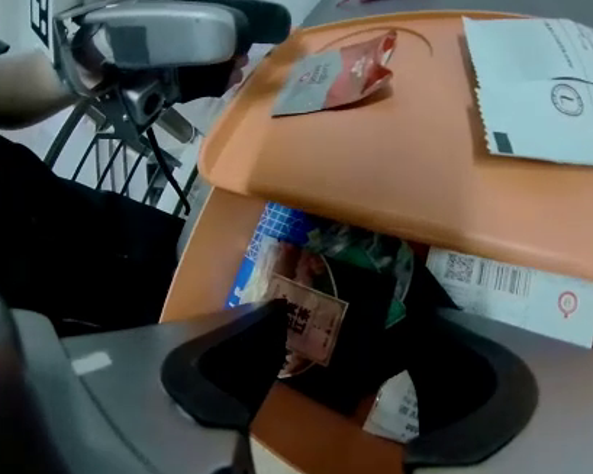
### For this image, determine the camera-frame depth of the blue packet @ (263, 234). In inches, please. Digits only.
6.1

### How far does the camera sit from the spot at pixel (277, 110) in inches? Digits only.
4.2

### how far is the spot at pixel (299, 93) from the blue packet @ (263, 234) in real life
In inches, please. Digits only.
3.6

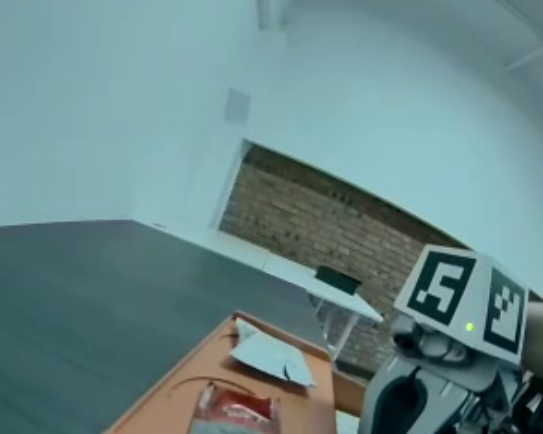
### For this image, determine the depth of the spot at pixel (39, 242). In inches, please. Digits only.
20.1

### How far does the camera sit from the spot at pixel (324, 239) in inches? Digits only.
76.4

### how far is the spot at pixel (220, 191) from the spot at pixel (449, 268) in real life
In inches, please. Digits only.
65.5

